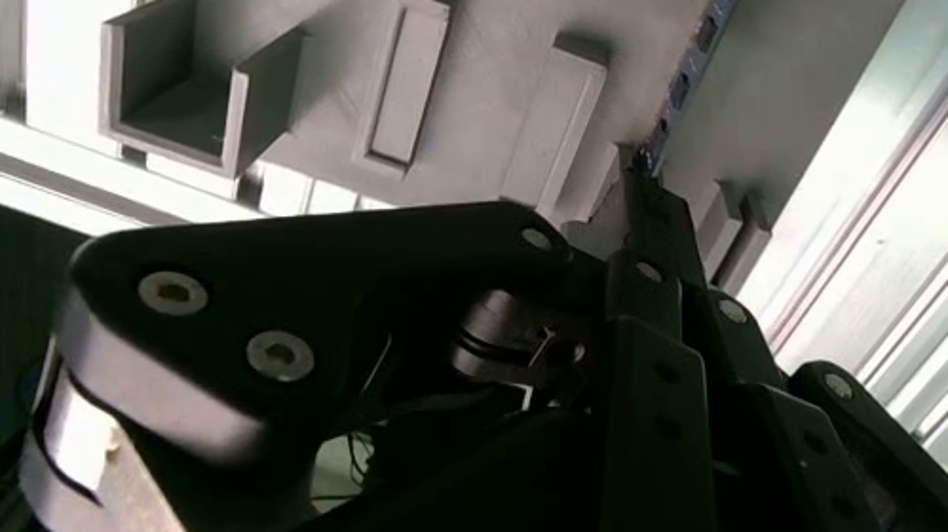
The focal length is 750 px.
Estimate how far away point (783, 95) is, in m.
0.230
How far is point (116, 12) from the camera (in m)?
0.229
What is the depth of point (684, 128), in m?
0.236
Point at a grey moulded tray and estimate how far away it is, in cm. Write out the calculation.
Pixel: (166, 107)
Edge pixels: (103, 48), (289, 110)
Apparent size = √((289 - 103)² + (110 - 48)²) = 196 px
Actual size ≈ 5.2 cm
Depth = focal length × actual size / apparent size = 750 × 5.2 / 196 = 19.9 cm
